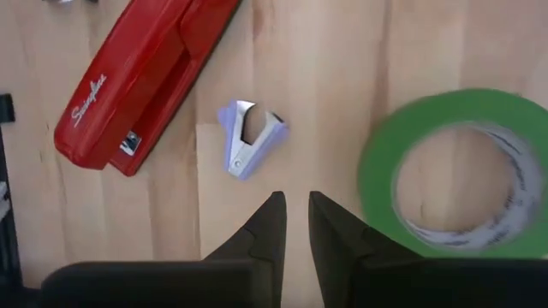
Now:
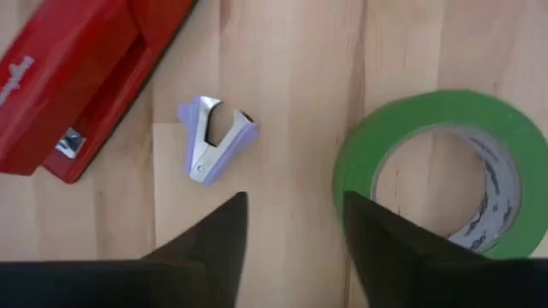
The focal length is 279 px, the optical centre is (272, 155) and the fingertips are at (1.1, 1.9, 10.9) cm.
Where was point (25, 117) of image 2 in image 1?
[99, 124]
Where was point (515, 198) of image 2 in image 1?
[538, 192]
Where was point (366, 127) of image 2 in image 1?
[388, 125]
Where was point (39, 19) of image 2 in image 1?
[110, 41]
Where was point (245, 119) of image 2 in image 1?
[276, 120]
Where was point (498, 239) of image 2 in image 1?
[520, 234]
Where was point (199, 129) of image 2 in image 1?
[236, 129]
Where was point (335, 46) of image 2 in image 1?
[359, 47]
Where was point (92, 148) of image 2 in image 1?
[147, 146]
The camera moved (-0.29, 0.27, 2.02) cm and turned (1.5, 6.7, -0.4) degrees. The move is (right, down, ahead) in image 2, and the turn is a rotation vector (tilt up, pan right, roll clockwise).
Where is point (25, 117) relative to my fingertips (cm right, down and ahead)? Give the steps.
Match in image 1: (99, 124)
Lens distortion: small
Corrected for the turn = (99, 124) rotated by (-1.5, -6.7, 0.4) degrees = (51, 128)
Shift in x = 51 - 25 = 26 px
Pixels from centre = 51 - 272 = -221 px
Depth = (focal length * move right - pixels from centre * move ahead) / shift = (279 * (-0.29) - (-221) * 2.02) / 26 = (-80.91 - (-446.42)) / 26 = 365.51 / 26 = 14.1 cm
Right of the camera ≈ -12.7 cm
Down from the camera ≈ -1.9 cm
Offset = (right, down, depth) - fingertips = (-12.7, -1.9, 14.1) - (1.1, 1.9, 10.9) = (-13.8, -3.8, 3.2) cm
Would the fingertips close on that exact spot? no
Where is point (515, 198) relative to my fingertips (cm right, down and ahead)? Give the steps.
Match in image 1: (538, 192)
Lens distortion: small
Corrected for the turn = (538, 192) rotated by (-1.5, -6.7, 0.4) degrees = (482, 197)
Shift in x = 482 - 515 = -33 px
Pixels from centre = 482 - 272 = 210 px
Depth = (focal length * move right - pixels from centre * move ahead) / shift = (279 * (-0.29) - 210 * 2.02) / (-33) = (-80.91 - 424.2) / (-33) = -505.11 / (-33) = 15.3 cm
Right of the camera ≈ 13.5 cm
Down from the camera ≈ 2.3 cm
Offset = (right, down, depth) - fingertips = (13.5, 2.3, 15.3) - (1.1, 1.9, 10.9) = (12.4, 0.4, 4.4) cm
Would the fingertips close on that exact spot? no
